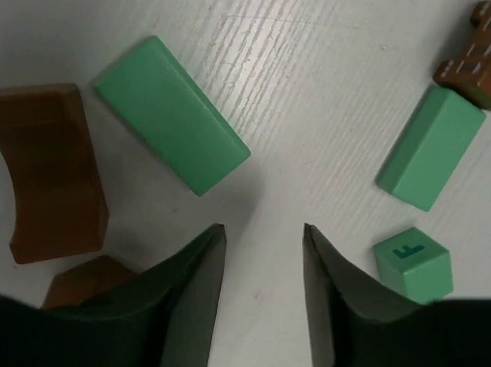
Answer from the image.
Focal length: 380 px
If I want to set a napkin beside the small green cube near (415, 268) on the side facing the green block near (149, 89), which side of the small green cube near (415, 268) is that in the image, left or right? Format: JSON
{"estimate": "left"}
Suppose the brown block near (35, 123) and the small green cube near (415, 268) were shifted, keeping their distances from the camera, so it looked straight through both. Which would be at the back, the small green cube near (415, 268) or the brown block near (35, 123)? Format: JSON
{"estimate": "the small green cube"}
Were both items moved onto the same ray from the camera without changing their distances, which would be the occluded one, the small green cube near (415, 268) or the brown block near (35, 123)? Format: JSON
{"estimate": "the small green cube"}
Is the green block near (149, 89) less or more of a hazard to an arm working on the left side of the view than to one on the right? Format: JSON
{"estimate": "more"}
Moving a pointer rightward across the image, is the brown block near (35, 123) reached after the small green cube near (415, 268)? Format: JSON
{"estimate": "no"}
